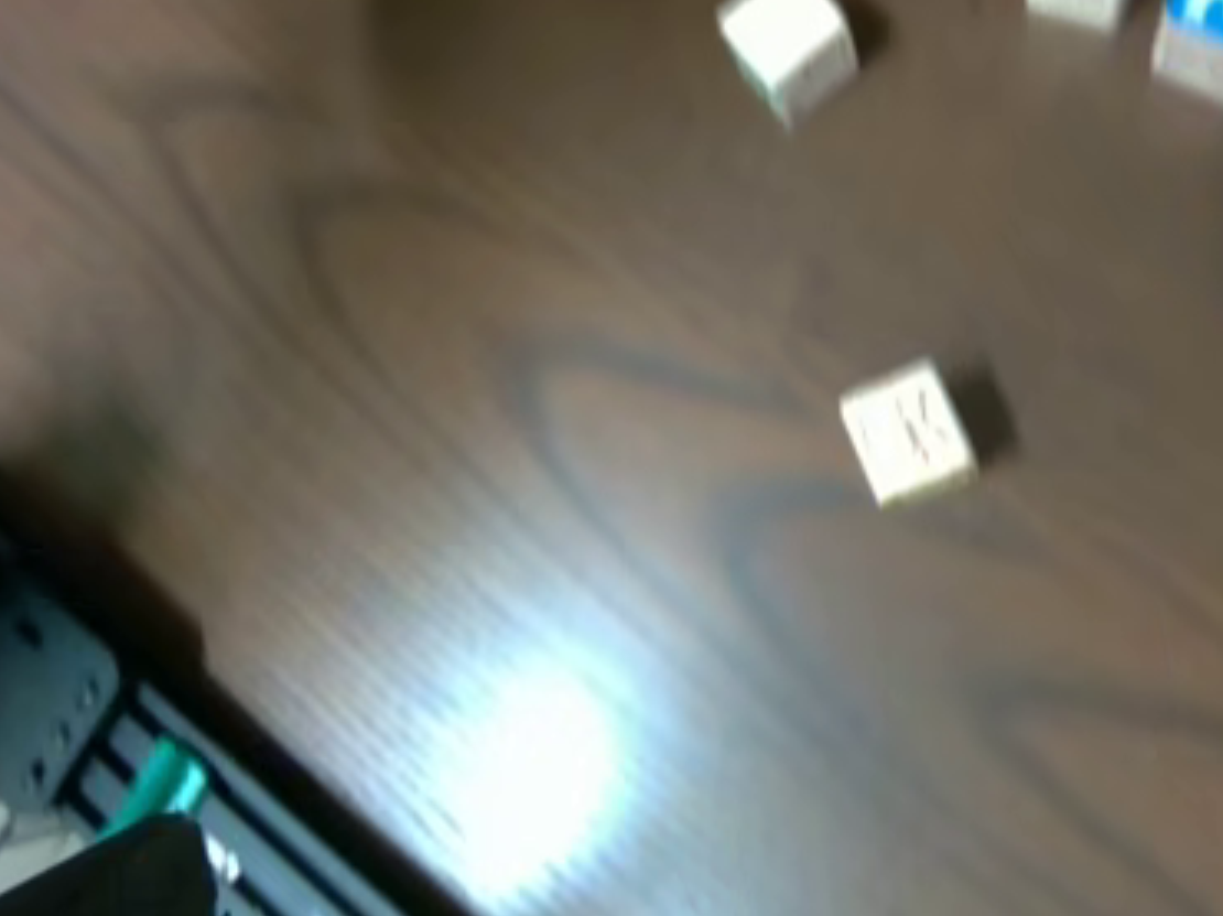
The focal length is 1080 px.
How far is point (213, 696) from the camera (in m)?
0.393
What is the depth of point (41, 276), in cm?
43.7
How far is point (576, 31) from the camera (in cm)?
38.4
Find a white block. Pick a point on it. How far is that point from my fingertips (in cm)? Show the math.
Where the fingertips would meet: pixel (717, 895), depth: about 9.5 cm
White block: pixel (785, 24), depth: about 32.9 cm
Ahead = object depth - fingertip depth = 32.9 - 9.5 = 23.4 cm
Right of the fingertips: about 2.0 cm
Down from the fingertips: about -18.1 cm
Distance = sqrt(ahead^2 + right^2 + down^2) = sqrt(23.4^2 + 2.0^2 + (-18.1)^2) = 29.7 cm
